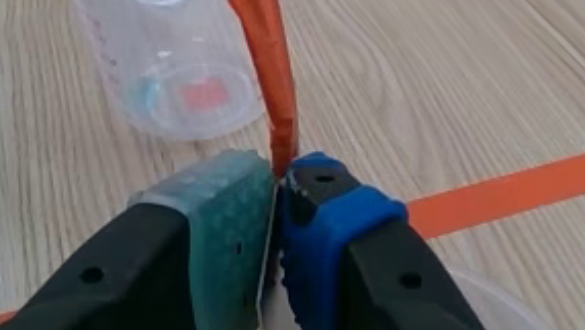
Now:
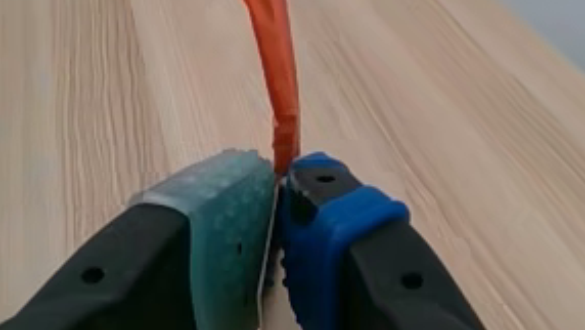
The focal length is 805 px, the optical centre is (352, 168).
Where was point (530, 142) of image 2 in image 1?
out of view
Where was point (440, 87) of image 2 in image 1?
out of view
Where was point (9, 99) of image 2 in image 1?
out of view
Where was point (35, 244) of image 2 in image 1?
out of view
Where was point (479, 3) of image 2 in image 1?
out of view
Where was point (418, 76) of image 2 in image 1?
out of view
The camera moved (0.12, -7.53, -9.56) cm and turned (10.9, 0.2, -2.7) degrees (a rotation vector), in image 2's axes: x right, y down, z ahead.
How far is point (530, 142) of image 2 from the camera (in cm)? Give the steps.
In image 1: out of view, so can't triangulate
Depth ≈ 65.3 cm
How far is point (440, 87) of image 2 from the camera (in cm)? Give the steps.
In image 1: out of view, so can't triangulate
Depth ≈ 72.5 cm
